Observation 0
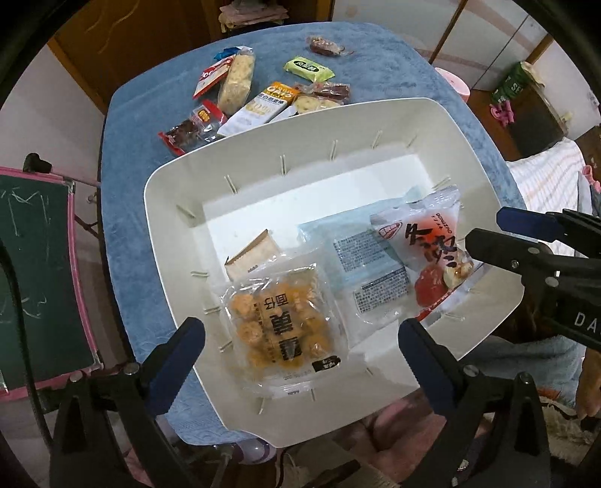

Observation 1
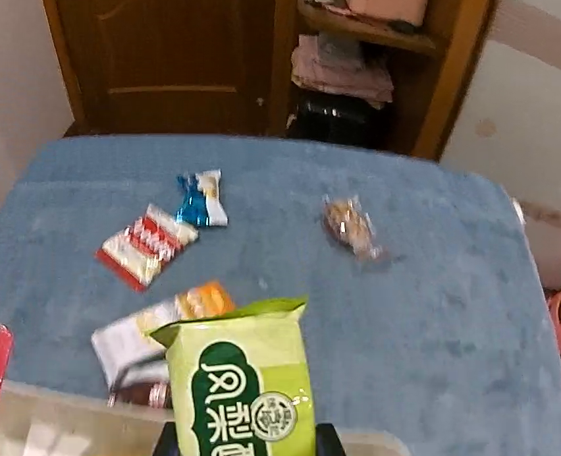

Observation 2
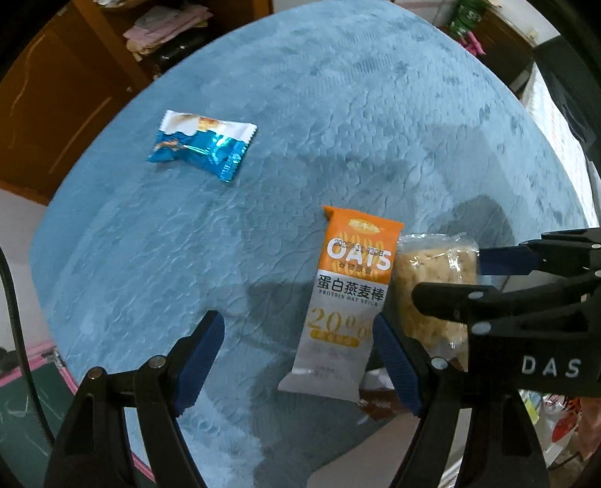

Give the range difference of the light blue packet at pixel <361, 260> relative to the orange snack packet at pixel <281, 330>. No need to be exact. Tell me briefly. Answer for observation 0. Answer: It's 31 mm deeper.
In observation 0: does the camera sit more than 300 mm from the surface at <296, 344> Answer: no
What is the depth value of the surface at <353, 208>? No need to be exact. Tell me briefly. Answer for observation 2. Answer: The camera is 156 mm from the surface at <353, 208>.
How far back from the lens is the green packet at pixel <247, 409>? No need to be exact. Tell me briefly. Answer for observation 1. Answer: Its depth is about 100 mm.
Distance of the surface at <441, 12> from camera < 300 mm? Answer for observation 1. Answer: no
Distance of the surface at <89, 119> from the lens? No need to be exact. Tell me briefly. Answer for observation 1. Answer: Its depth is about 1620 mm.
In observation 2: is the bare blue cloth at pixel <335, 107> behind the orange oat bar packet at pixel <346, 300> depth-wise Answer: yes
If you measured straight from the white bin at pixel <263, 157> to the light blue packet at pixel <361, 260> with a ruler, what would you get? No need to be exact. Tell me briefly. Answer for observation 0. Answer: About 133 mm, straight-line.
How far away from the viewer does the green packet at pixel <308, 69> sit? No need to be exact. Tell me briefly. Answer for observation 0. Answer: 264 mm from the camera.
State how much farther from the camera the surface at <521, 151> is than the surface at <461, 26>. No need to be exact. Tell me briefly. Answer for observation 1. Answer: 214 mm behind.
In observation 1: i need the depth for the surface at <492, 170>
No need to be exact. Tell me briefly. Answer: The surface at <492, 170> sits about 944 mm away.
